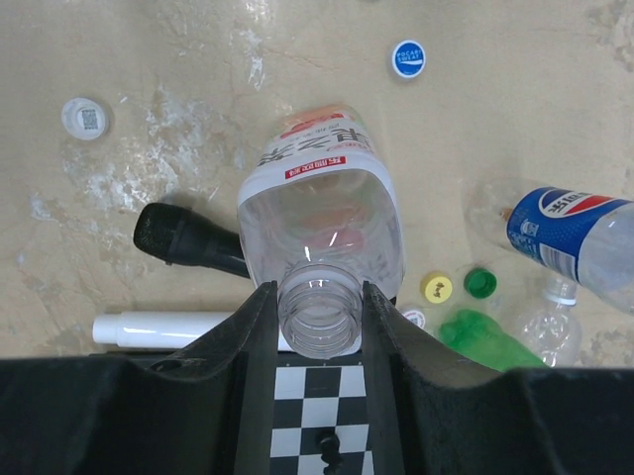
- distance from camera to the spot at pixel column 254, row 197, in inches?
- approximately 6.5 in
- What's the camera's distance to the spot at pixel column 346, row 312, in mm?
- approximately 146 mm
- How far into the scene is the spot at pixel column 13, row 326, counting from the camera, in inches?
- approximately 13.4 in
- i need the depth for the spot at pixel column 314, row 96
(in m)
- approximately 0.327 m
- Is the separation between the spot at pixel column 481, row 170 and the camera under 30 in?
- yep
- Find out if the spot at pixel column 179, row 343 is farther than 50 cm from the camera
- nope
